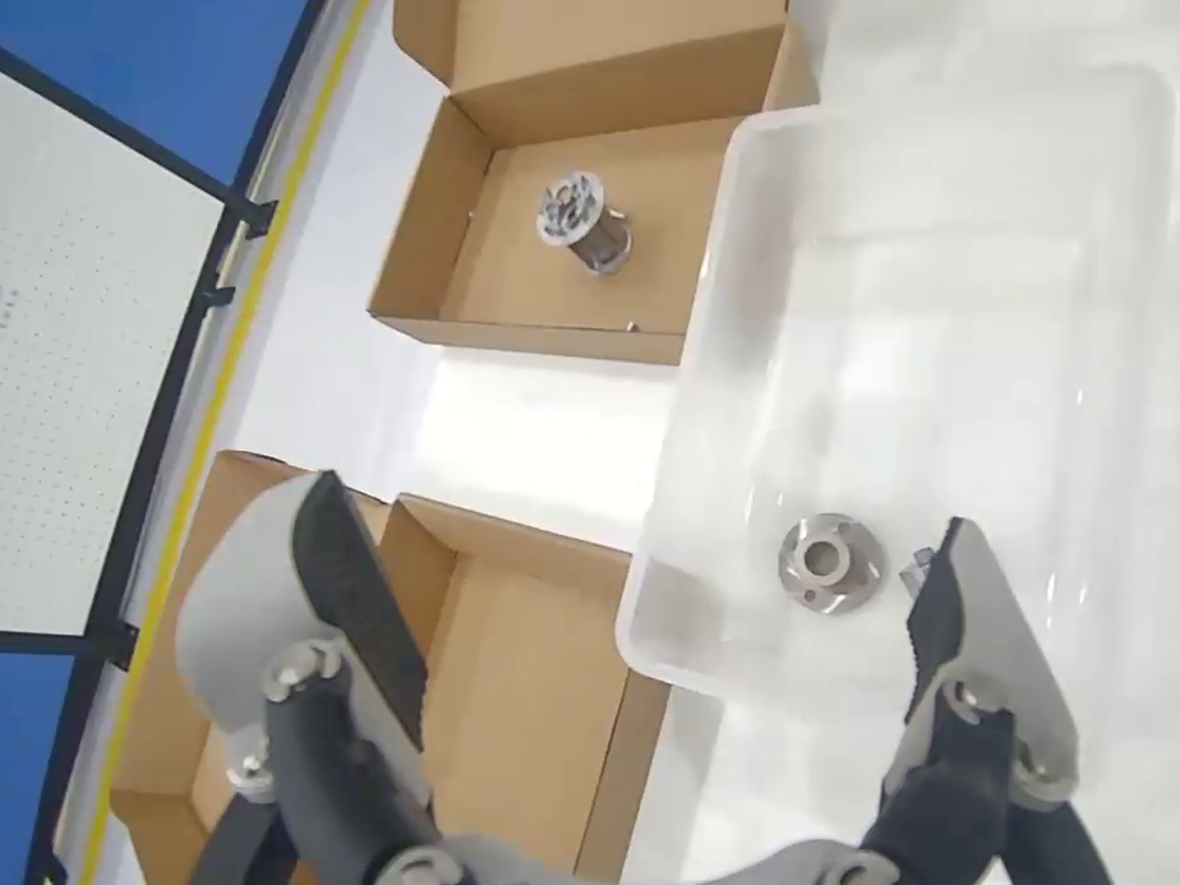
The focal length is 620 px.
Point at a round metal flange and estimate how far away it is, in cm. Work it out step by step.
Pixel: (832, 563)
Endpoints: (783, 540), (879, 588)
Apparent size = √((879 − 783)² + (588 − 540)²) = 107 px
True size ≈ 5.6 cm
Distance = focal length × true size / apparent size = 620 × 5.6 / 107 = 32.4 cm
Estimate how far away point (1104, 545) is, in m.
0.280
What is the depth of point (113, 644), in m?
1.647
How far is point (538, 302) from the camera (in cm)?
48.0
